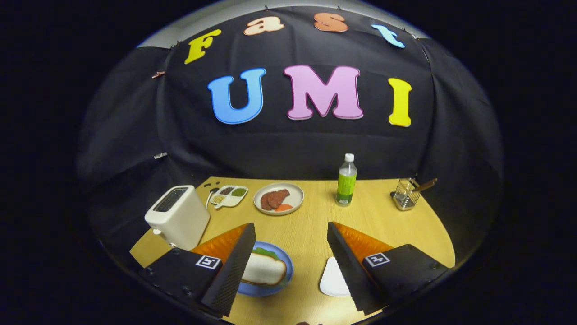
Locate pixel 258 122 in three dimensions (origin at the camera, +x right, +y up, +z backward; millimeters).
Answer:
(-170, 260, -679)

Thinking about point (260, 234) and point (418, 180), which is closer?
point (260, 234)

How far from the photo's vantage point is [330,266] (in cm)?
28.6

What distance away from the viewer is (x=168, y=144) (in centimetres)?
76.8

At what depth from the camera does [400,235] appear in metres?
0.33

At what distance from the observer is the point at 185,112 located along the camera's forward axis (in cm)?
69.5

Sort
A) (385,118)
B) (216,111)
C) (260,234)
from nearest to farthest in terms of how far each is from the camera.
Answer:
(260,234) < (385,118) < (216,111)

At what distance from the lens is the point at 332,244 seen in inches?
4.72

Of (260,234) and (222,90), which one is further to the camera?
(222,90)

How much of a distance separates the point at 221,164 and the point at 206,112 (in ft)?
1.22

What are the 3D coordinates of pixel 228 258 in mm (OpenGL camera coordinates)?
(-45, -72, -77)

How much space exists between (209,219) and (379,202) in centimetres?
67.3

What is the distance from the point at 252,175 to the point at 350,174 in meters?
0.57

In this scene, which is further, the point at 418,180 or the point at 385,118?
the point at 418,180

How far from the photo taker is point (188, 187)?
0.41 m

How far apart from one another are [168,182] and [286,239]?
0.98m

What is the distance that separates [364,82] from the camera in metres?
0.52

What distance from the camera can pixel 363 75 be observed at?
0.50 meters

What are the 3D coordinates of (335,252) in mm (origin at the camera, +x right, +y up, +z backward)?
(38, -86, -108)

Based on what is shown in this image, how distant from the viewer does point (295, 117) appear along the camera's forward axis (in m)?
0.64

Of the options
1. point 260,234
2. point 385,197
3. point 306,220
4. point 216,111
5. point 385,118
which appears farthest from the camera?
point 216,111

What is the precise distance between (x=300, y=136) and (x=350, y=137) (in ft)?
0.78

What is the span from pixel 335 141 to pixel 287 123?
0.25 metres
